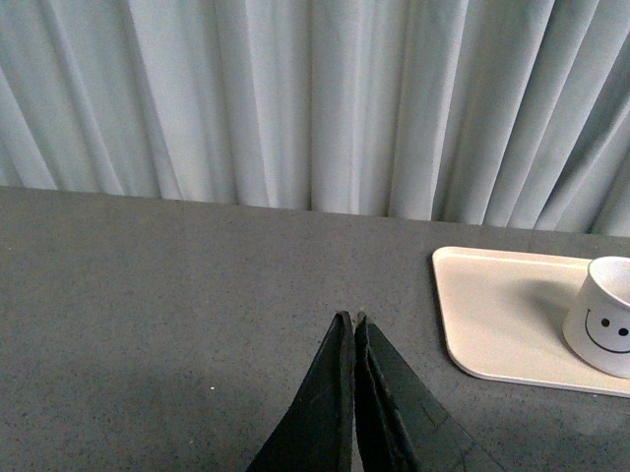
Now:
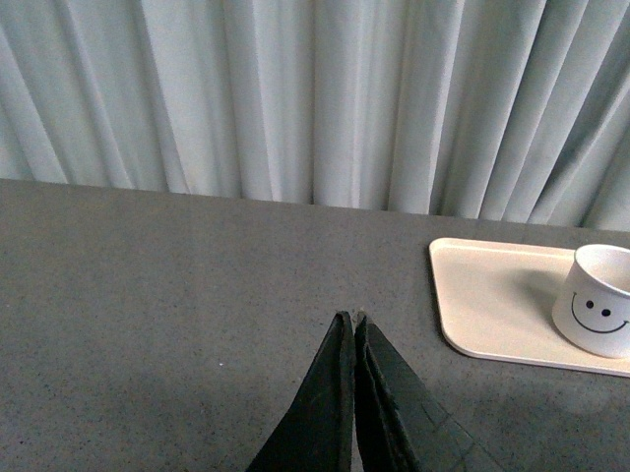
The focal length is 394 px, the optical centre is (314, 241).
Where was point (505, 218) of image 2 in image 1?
[511, 224]
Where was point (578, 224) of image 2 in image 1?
[586, 230]
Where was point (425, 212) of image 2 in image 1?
[427, 219]
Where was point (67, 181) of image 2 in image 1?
[56, 188]
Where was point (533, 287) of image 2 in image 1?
[542, 300]
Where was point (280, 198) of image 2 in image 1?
[276, 204]
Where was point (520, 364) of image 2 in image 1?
[531, 386]
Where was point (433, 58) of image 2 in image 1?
[436, 58]
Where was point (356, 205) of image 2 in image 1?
[356, 211]
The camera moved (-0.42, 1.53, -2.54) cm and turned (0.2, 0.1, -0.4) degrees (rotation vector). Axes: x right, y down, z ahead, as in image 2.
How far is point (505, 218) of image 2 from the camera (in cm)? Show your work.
In image 1: (511, 224)
Lens distortion: small
With the camera's turn undone = (511, 224) rotated by (-0.2, -0.1, 0.4) degrees = (510, 227)
Parallax in y = 227 - 218 = 9 px, too small to triangulate
Depth by eye: about 66.7 cm
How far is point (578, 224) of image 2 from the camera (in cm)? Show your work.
In image 1: (586, 230)
Lens distortion: small
With the camera's turn undone = (586, 230) rotated by (-0.2, -0.1, 0.4) degrees = (585, 233)
Parallax in y = 233 - 224 = 9 px, too small to triangulate
Depth by eye: about 68.5 cm
